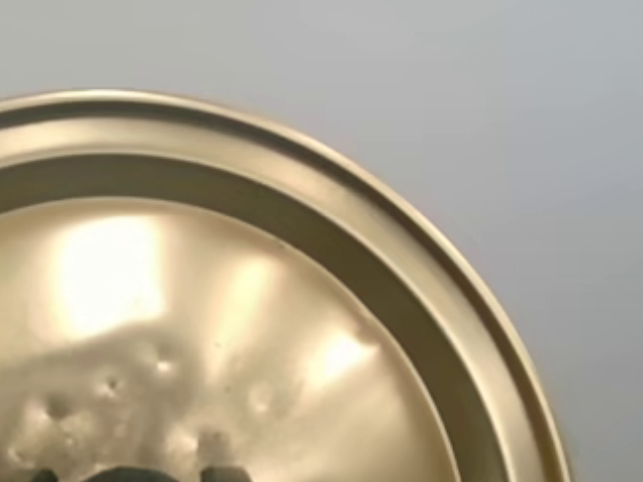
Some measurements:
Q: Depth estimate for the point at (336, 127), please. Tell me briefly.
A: Maybe 42.3 centimetres.
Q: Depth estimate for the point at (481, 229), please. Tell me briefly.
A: That's 43.3 centimetres.
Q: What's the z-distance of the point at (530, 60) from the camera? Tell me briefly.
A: About 45.2 centimetres.
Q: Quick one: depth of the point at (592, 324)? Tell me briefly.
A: Roughly 44.0 centimetres from the viewpoint.
